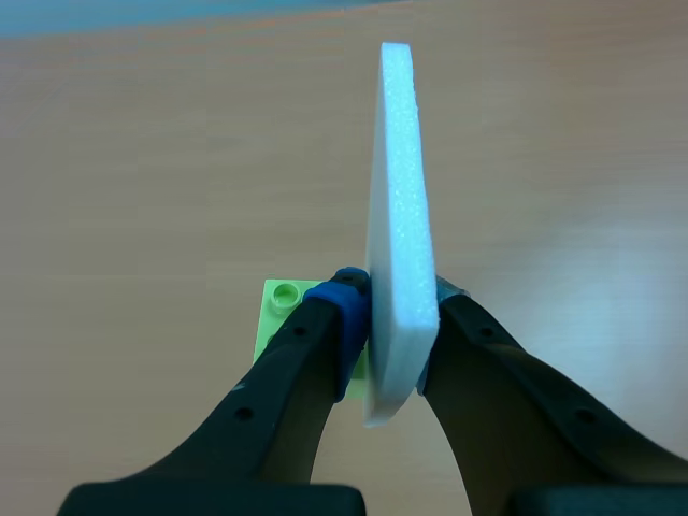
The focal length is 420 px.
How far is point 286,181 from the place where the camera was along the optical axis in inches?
10.46

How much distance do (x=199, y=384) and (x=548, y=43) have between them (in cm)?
33.1

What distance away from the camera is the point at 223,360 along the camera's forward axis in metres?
0.208

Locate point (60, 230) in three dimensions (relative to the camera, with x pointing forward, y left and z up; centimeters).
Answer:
(26.5, 18.2, 2.3)

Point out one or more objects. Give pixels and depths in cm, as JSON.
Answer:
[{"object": "card", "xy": [400, 215], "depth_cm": 8.0}, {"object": "light-green studded plate", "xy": [277, 312], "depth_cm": 12.4}]

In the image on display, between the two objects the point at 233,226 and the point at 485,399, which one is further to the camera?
the point at 233,226

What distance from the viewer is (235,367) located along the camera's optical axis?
0.674ft

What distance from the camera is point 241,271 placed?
9.21 inches

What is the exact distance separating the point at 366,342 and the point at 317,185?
16.5 cm

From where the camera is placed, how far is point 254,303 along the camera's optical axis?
223mm

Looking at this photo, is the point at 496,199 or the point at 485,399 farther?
the point at 496,199

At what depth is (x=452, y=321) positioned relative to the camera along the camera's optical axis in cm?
9.3

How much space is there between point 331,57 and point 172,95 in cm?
12.7

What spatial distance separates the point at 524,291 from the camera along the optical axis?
8.25 inches

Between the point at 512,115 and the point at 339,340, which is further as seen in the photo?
the point at 512,115

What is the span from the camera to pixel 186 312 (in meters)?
0.224

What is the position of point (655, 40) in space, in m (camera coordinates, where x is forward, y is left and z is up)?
(0.299, -0.220, 0.162)

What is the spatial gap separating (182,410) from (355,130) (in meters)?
0.199
